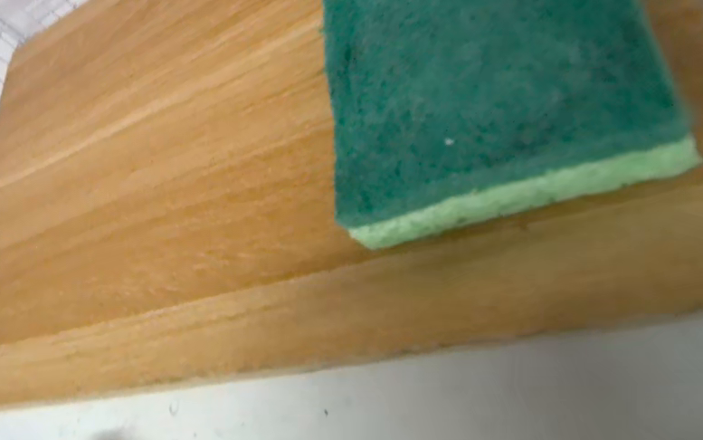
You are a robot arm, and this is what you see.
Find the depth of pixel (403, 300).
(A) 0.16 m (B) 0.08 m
(A)
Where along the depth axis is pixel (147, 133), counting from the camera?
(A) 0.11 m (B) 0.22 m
(B)
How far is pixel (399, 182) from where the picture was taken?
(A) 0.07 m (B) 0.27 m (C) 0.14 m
(C)
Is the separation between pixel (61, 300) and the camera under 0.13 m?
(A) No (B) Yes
(A)
